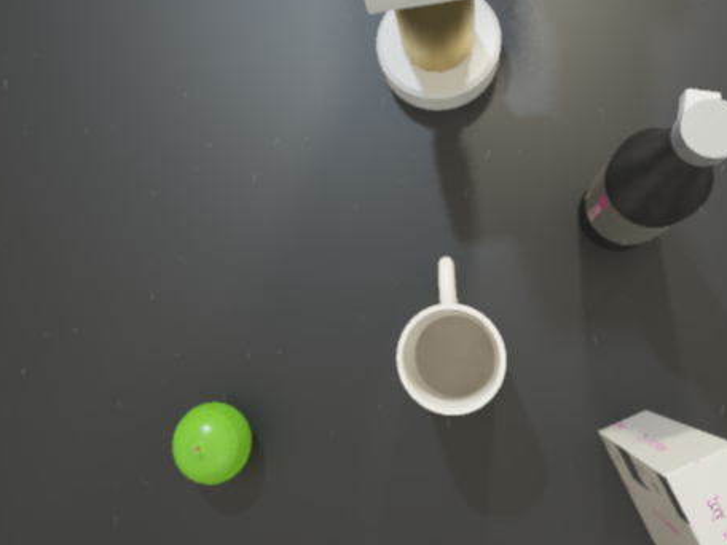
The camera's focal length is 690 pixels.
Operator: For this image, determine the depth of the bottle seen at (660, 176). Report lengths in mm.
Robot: 379 mm
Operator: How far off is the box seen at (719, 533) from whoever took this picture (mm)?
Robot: 354 mm
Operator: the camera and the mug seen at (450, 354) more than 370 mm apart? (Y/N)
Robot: Y
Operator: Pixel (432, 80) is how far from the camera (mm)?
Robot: 552 mm
